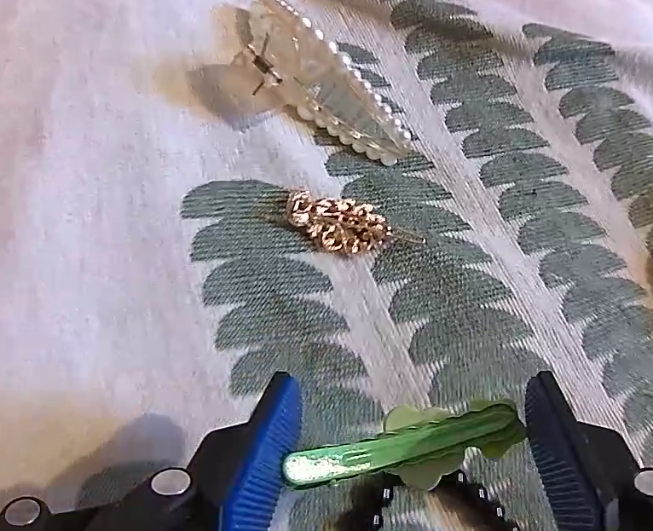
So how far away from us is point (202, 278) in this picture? 18.0 cm
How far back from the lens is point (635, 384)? 17.5 cm
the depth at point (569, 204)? 21.5 cm
